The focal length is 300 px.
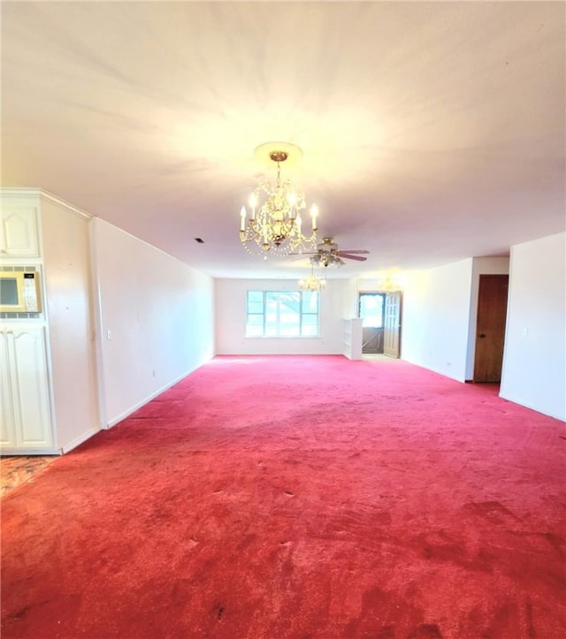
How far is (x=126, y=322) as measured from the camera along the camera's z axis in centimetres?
386

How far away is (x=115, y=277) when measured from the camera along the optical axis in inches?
143

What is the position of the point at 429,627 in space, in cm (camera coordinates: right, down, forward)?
(64, 134, 129)

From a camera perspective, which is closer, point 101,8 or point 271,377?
point 101,8

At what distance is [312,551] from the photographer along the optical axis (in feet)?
5.56

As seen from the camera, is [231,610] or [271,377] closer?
[231,610]

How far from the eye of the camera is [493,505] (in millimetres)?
2092

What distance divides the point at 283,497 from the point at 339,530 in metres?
0.48

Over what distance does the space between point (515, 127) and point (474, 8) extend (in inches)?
34.4

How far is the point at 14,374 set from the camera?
2.66 meters

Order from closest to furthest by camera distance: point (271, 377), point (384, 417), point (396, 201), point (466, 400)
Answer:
point (396, 201) < point (384, 417) < point (466, 400) < point (271, 377)

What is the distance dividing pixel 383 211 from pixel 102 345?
11.1 ft

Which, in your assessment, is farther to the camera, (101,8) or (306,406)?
(306,406)

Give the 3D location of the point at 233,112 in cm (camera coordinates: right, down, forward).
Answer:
(-25, -104, 150)

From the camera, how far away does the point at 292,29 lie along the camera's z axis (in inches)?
42.0

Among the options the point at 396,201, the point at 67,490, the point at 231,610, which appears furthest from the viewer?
the point at 396,201

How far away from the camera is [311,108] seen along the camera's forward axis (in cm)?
147

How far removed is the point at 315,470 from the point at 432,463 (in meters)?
1.07

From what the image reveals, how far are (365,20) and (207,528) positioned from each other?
2611 mm

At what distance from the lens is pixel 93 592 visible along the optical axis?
4.70ft

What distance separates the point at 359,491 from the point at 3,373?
10.5 feet

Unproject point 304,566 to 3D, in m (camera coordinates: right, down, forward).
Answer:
(0.12, 1.32, 1.59)

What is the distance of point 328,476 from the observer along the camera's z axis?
2445 millimetres
